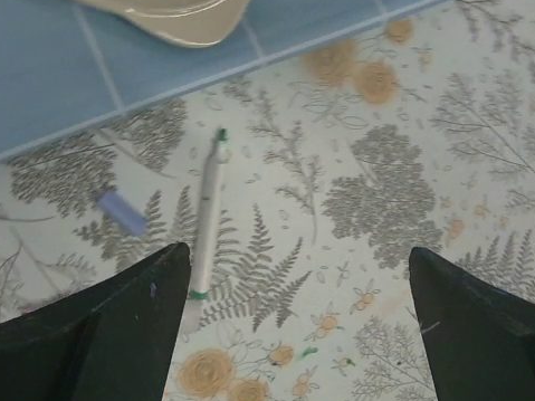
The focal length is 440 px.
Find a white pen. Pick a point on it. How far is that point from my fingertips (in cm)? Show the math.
Where the fingertips would meet: at (297, 257), depth ~ 14.9 cm
White pen: at (212, 182), depth ~ 27.1 cm
Forward = object depth - fingertip depth = 27.1 - 14.9 = 12.2 cm
Right of the fingertips ~ -5.4 cm
Down from the fingertips ~ -3.1 cm
Total distance = sqrt(forward**2 + right**2 + down**2) = sqrt(12.2**2 + (-5.4)**2 + (-3.1)**2) = 13.7 cm
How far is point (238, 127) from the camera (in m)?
0.276
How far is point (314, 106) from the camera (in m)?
0.290
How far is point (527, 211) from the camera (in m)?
0.386
